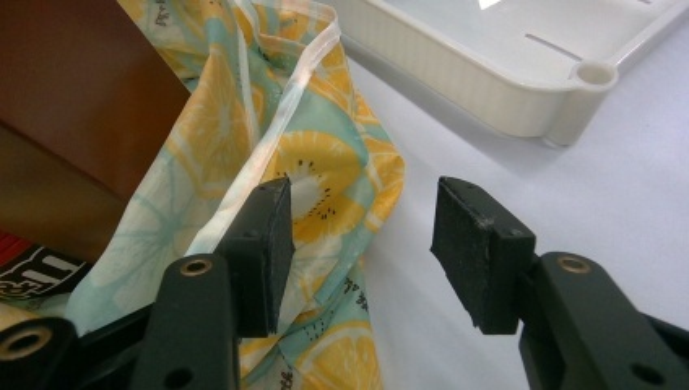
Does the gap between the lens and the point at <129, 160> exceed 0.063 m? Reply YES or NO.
YES.
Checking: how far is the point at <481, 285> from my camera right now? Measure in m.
0.076
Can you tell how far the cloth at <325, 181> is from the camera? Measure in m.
0.108
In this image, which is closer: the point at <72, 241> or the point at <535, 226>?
point at <72, 241>
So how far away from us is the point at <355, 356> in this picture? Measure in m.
0.118
